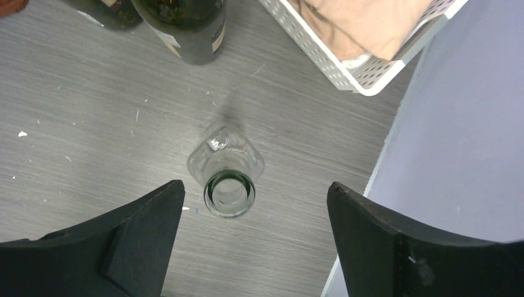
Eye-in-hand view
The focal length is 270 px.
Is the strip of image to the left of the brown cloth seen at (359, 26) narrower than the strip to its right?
No
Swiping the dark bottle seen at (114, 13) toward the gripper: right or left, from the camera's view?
Right
